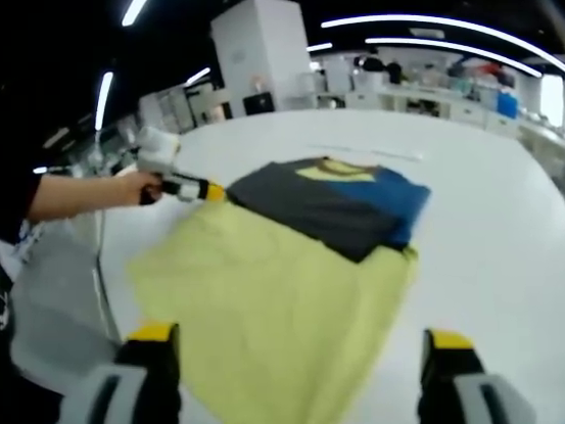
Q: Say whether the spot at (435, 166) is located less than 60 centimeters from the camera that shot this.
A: Yep
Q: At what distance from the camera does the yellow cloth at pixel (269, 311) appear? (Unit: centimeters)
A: Roughly 18.7 centimeters
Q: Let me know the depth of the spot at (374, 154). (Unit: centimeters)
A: Roughly 44.2 centimeters
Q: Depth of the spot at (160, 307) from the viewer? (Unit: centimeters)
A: Roughly 21.4 centimeters
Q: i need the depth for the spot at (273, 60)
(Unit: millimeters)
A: Roughly 2359 millimeters
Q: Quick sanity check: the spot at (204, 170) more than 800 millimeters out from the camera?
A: Nope
